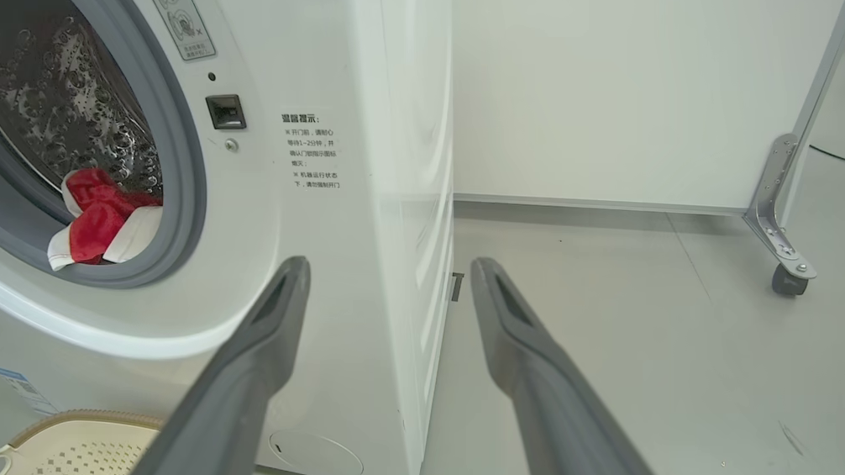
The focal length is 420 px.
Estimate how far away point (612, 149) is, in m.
0.762
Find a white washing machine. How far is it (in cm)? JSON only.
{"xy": [207, 60], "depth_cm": 24.0}
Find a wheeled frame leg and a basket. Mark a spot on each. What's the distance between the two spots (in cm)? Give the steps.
Wheeled frame leg: at (794, 272), depth ≈ 65.5 cm
Basket: at (73, 456), depth ≈ 48.0 cm
Gap in the image plane ≈ 106.0 cm
Depth gap = 65.5 - 48.0 = 17.5 cm
Distance = √(gap in the image plane² + depth gap²) = √(106.0² + 17.5²) = 107.4 cm
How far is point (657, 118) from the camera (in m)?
0.711
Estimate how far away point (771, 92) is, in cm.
64.4
